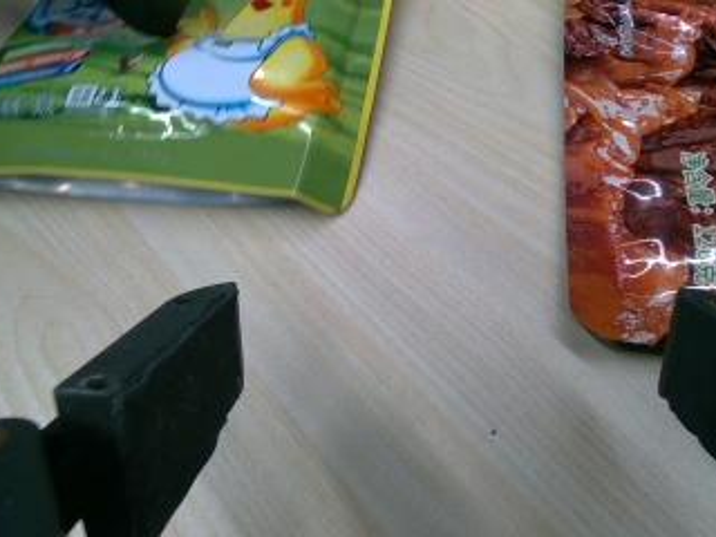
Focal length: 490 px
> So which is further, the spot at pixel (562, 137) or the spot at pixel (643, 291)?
the spot at pixel (562, 137)
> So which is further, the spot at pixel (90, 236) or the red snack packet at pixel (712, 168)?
the spot at pixel (90, 236)
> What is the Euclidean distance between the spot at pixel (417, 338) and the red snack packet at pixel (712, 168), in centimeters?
about 10.1 centimetres
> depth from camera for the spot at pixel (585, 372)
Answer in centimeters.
about 11.8 centimetres
